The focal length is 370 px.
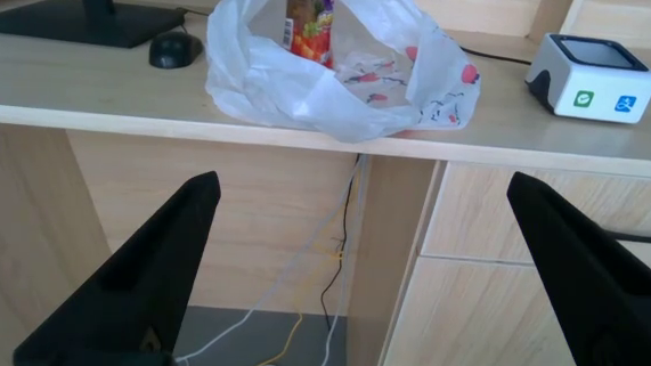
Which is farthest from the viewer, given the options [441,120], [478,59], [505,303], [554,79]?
[478,59]

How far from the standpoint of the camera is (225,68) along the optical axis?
1.265 feet

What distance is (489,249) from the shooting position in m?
0.429

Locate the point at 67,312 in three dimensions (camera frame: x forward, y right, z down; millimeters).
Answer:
(72, -49, 25)

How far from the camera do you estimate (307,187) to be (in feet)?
3.172

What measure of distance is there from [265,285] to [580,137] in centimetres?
101.0

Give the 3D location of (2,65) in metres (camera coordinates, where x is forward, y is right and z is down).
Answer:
(0.446, -0.364, -0.132)

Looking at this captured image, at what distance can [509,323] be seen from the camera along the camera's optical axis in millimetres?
504

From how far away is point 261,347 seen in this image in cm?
116.3

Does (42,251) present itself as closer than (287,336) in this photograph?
Yes

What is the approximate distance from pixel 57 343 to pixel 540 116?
0.470m

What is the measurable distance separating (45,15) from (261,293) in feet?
2.968

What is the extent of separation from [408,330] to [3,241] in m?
0.824

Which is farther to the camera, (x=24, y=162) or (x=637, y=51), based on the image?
(x=24, y=162)

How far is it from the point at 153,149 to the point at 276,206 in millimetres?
332

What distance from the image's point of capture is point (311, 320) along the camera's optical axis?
122.2 cm

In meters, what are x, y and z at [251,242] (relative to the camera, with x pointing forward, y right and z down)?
(1.094, -0.214, 0.175)

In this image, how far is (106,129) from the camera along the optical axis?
36.7cm

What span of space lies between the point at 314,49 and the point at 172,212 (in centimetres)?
37.2

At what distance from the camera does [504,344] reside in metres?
0.532

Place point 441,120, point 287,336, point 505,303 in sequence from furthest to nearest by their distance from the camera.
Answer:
point 287,336 → point 505,303 → point 441,120

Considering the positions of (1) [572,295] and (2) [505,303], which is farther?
(2) [505,303]

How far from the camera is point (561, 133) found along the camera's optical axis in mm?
389
